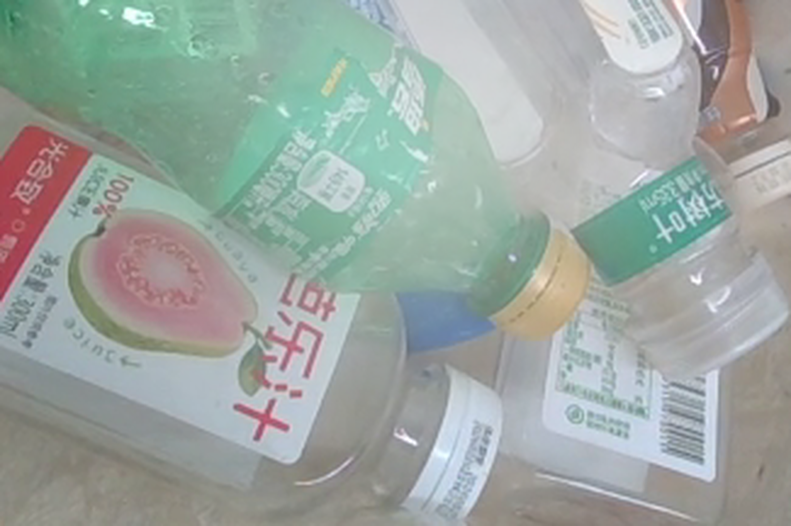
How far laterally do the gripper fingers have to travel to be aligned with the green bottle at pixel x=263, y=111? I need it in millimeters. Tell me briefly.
41 mm left, more or less.

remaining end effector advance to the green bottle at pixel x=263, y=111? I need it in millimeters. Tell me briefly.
I'd say 117 mm.

